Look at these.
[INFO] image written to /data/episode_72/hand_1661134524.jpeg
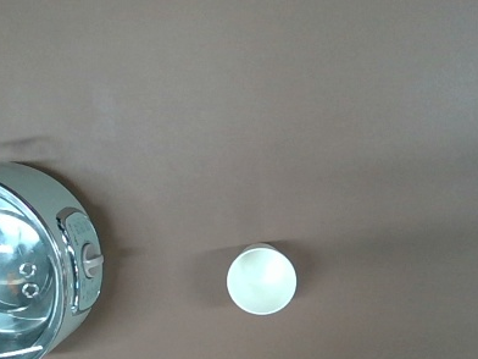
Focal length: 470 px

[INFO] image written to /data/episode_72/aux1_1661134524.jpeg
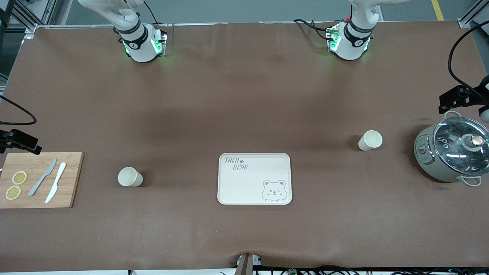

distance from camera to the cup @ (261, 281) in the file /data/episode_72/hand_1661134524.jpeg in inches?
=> 21.0 inches
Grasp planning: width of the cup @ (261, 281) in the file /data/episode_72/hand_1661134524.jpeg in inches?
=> 3.1 inches
